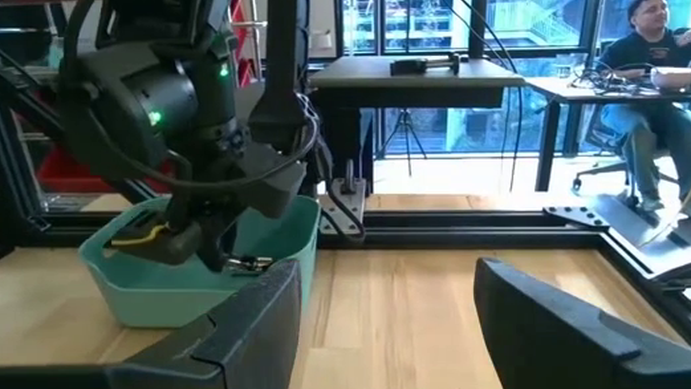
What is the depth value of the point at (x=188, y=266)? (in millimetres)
Looks like 484 millimetres.
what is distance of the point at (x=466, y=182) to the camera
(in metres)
2.93 metres from the camera.
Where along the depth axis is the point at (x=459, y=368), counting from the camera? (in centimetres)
It's about 33 centimetres away.
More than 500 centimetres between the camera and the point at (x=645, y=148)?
No.
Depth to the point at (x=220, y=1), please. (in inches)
It's roughly 11 inches from the lens.
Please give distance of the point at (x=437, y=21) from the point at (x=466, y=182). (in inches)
They're about 47 inches apart.
